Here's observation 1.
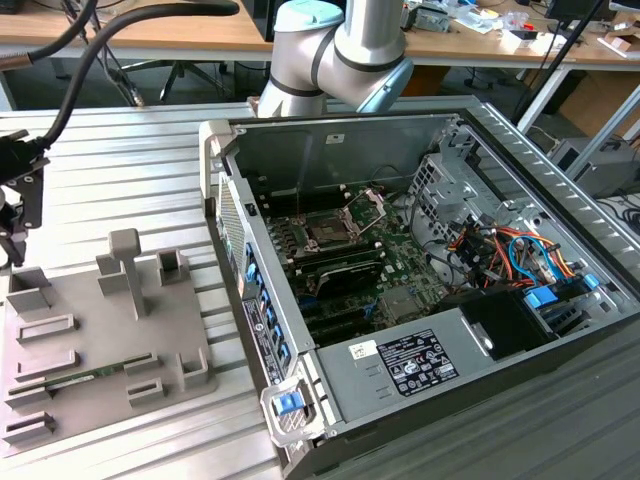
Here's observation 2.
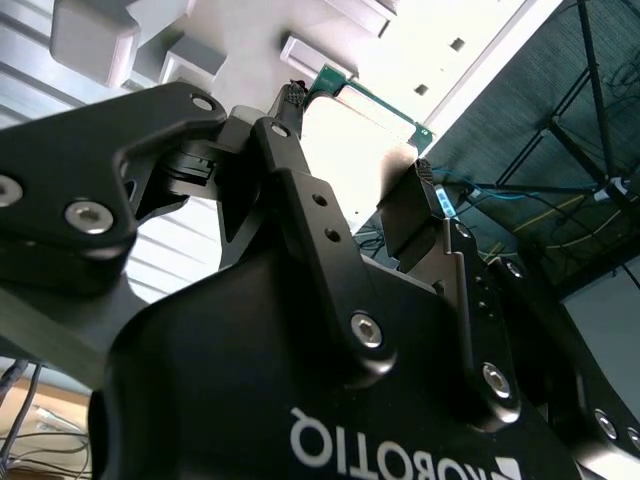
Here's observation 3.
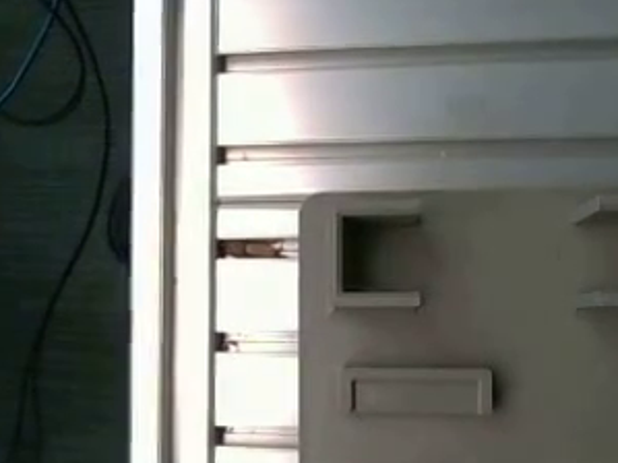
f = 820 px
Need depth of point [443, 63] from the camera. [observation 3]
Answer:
349 millimetres
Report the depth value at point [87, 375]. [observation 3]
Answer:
1173 millimetres
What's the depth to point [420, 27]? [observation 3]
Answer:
351 millimetres
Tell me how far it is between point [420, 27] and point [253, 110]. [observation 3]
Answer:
77 millimetres
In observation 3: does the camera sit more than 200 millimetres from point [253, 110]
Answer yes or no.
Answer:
Yes
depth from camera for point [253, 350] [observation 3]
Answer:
345 millimetres
